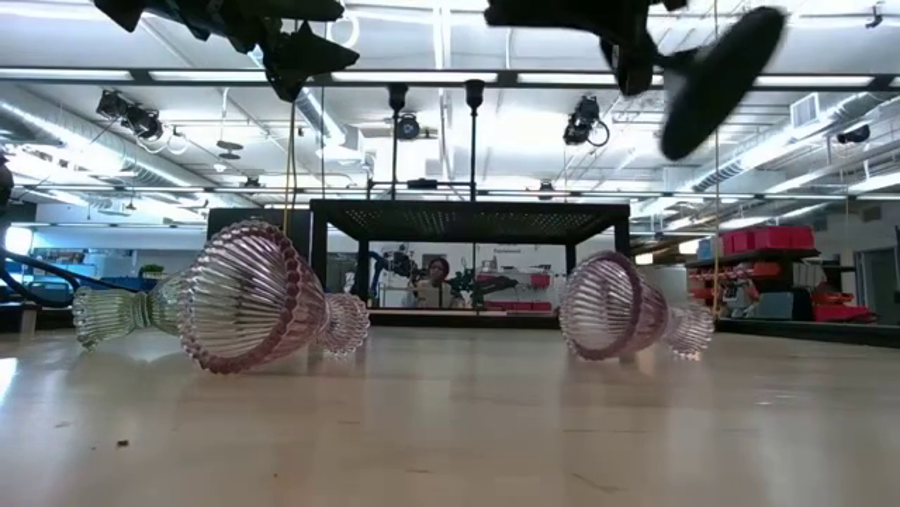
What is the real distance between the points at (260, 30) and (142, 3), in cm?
9.9
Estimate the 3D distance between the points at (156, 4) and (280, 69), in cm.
10.7
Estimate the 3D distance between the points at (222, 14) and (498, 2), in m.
0.236
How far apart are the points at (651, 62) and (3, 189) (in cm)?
54.0
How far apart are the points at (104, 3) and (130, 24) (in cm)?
2.7
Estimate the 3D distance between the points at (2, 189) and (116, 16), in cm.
18.4
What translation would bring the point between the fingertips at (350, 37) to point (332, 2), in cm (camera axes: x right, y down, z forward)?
-0.8, -1.3, -2.8
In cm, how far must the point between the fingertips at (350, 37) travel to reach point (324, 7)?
3.4
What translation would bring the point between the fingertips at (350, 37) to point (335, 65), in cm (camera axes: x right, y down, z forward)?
-1.9, 1.2, 2.6
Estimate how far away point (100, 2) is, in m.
0.378
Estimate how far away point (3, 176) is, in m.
0.407
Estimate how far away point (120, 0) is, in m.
0.389
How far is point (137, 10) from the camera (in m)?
0.406
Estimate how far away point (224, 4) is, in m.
0.359
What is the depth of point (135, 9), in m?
0.405
